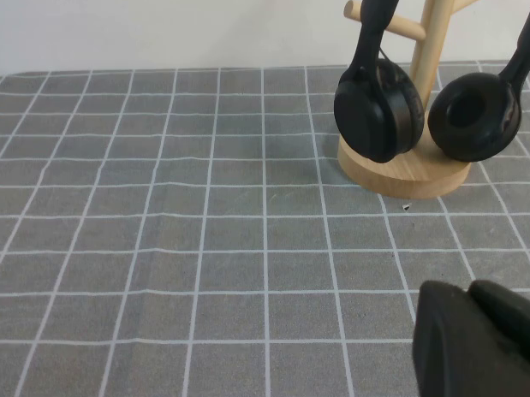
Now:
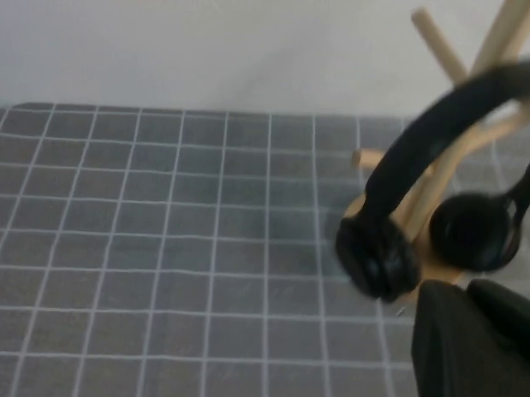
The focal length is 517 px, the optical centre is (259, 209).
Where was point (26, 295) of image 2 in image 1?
[13, 207]
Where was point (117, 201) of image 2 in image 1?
[111, 136]
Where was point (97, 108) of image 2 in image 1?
[91, 71]
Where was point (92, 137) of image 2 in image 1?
[87, 92]
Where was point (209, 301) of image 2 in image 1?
[205, 206]
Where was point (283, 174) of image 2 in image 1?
[278, 112]
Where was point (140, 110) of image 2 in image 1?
[134, 70]
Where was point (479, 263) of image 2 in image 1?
[479, 141]
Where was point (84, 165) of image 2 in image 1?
[78, 111]
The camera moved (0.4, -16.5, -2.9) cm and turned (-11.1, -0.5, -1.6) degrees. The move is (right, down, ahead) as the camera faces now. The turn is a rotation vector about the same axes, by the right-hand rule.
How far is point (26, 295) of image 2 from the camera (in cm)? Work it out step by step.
In image 1: (13, 207)
Lens distortion: small
Without the rotation = (13, 207) rotated by (11.1, 0.5, 1.6) degrees = (15, 99)
Parallax in y = 99 - 295 = -196 px
Pixels from centre = 99 - 209 = -110 px
Depth = (focal length * move down - pixels from centre * move ahead) / parallax = (517 * (-16.5) - (-110) * (-2.9)) / (-196) = (-8530.5 - 319) / (-196) = -8849.5 / (-196) = 45.2 cm
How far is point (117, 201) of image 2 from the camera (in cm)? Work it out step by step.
In image 1: (111, 136)
Lens distortion: small
Without the rotation = (111, 136) rotated by (11.1, 0.5, 1.6) degrees = (112, 26)
Parallax in y = 26 - 201 = -175 px
Pixels from centre = 26 - 209 = -183 px
Depth = (focal length * move down - pixels from centre * move ahead) / parallax = (517 * (-16.5) - (-183) * (-2.9)) / (-175) = (-8530.5 - 530.7) / (-175) = -9061.2 / (-175) = 51.8 cm
